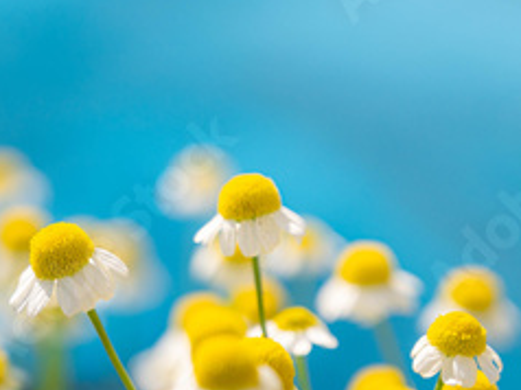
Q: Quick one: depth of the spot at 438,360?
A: 11.4 in
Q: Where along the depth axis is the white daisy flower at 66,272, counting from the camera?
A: 11.4 in
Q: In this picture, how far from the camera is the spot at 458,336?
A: 11.3 in
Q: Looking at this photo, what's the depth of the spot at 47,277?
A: 11.4 in
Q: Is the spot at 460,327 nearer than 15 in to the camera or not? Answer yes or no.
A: yes
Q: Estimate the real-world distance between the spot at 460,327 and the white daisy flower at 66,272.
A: 2.5 in
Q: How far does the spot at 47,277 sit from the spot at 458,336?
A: 2.6 in
